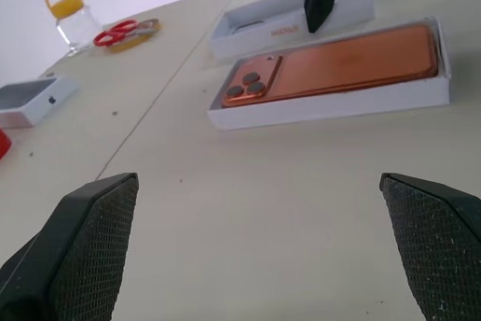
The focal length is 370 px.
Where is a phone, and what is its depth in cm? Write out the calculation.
Position in the image: (398, 55)
Edge pixels: (230, 84), (435, 48)
Size in the image = sqrt((435 - 230)^2 + (84 - 48)^2) = 208 px
Real size: about 15.7 cm
Depth = focal length * real size / size in the image = 370 * 15.7 / 208 = 27.9 cm
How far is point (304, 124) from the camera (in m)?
0.27
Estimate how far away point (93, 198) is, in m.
0.08
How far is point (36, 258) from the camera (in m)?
0.06
